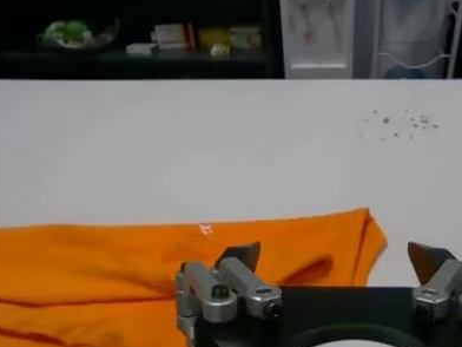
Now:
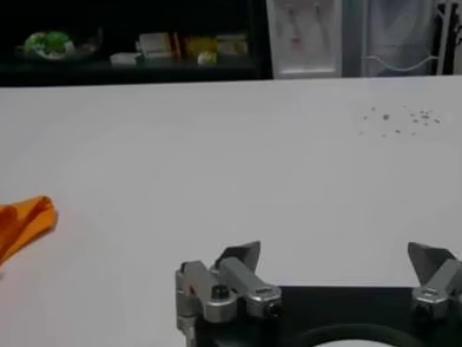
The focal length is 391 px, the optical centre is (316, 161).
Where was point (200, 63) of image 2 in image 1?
[214, 55]
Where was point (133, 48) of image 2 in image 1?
[149, 39]
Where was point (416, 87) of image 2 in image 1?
[419, 91]
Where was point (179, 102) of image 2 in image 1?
[189, 99]
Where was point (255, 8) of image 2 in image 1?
[268, 2]
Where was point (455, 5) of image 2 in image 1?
out of view
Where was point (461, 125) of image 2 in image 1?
[459, 131]
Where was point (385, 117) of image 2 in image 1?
[386, 120]
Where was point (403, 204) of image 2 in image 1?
[395, 208]
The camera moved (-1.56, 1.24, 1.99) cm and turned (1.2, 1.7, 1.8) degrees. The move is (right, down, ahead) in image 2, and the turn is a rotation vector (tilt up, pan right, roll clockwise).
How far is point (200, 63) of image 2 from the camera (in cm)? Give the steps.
Same point in image 1: (214, 55)
Lens distortion: small
With the camera's turn undone = (214, 55) rotated by (-1.2, -1.7, -1.8) degrees = (199, 66)
Parallax in y = 66 - 63 = 3 px, too small to triangulate
Estimated depth: about 175.4 cm
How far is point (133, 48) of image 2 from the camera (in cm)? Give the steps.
Same point in image 1: (149, 39)
Lens distortion: small
With the camera's turn undone = (149, 39) rotated by (-1.2, -1.7, -1.8) degrees = (133, 52)
Parallax in y = 52 - 48 = 4 px, too small to triangulate
Estimated depth: about 199.2 cm
